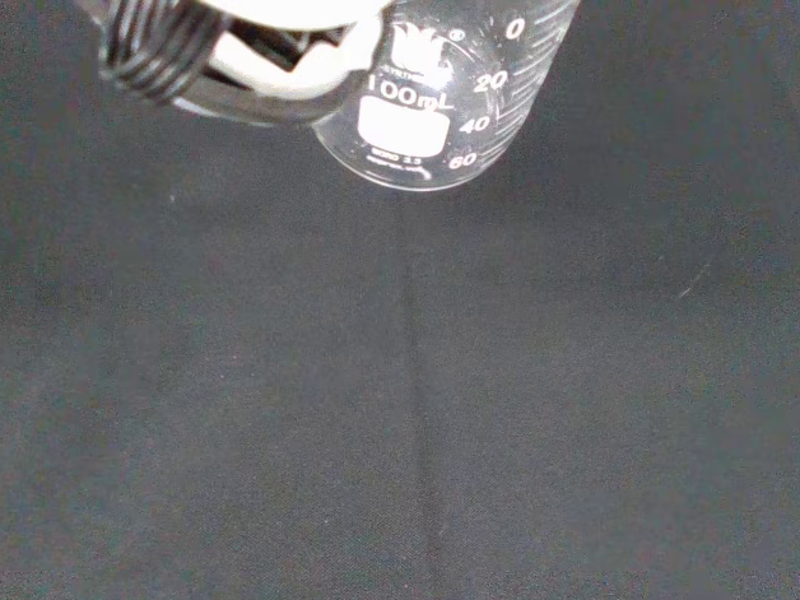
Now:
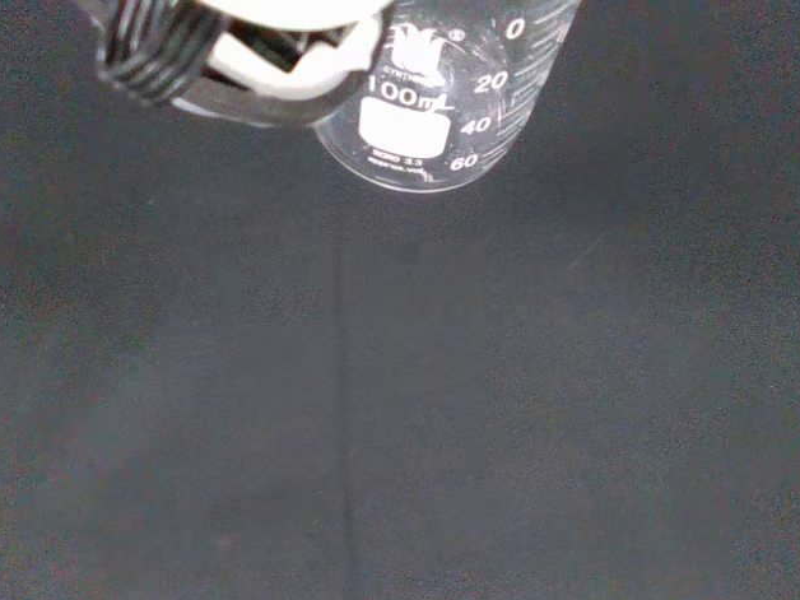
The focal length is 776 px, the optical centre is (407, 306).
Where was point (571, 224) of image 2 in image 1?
[671, 246]
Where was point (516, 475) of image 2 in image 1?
[644, 558]
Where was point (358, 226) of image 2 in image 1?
[427, 240]
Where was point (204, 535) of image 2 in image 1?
out of view
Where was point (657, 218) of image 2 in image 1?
[765, 242]
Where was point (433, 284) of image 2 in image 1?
[522, 314]
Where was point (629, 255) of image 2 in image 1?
[740, 284]
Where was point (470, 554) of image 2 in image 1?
out of view
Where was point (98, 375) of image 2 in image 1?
[112, 425]
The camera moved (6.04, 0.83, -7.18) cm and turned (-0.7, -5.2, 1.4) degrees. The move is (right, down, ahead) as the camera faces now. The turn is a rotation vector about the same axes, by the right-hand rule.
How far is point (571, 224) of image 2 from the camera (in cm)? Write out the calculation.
In image 1: (671, 246)
Lens distortion: small
Corrected for the turn = (671, 246) rotated by (0.7, 5.2, -1.4) degrees = (751, 227)
Disparity in x = 751 - 571 = 180 px
Pixels from centre = 751 - 407 = 344 px
Depth = (focal length * move right - pixels from centre * move ahead) / disparity = (776 * 6.04 - 344 * (-7.18)) / 180 = (4687.04 - (-2469.92)) / 180 = 7156.96 / 180 = 39.8 cm
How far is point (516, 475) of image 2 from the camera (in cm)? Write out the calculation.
In image 1: (644, 558)
Lens distortion: small
Corrected for the turn = (644, 558) rotated by (0.7, 5.2, -1.4) degrees = (729, 549)
Disparity in x = 729 - 516 = 213 px
Pixels from centre = 729 - 407 = 322 px
Depth = (focal length * move right - pixels from centre * move ahead) / disparity = (776 * 6.04 - 322 * (-7.18)) / 213 = (4687.04 - (-2311.96)) / 213 = 6999 / 213 = 32.9 cm
